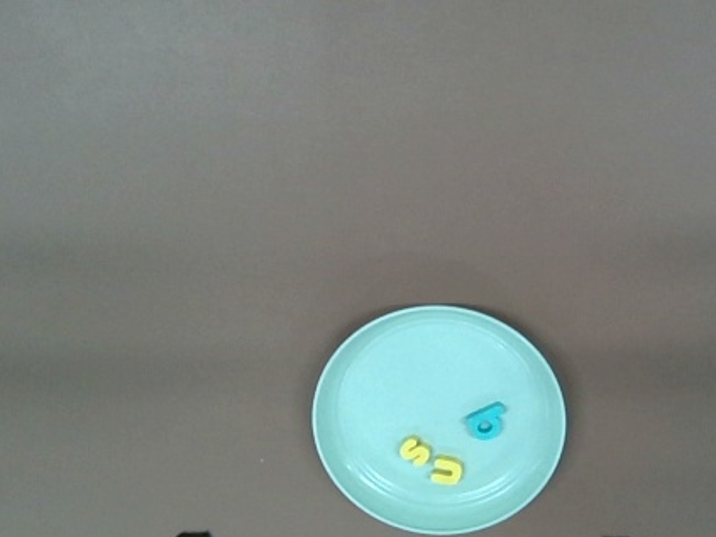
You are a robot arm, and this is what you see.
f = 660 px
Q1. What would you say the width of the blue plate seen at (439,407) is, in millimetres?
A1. About 196 mm.

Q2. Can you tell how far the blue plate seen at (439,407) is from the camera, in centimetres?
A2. About 52.9 cm.

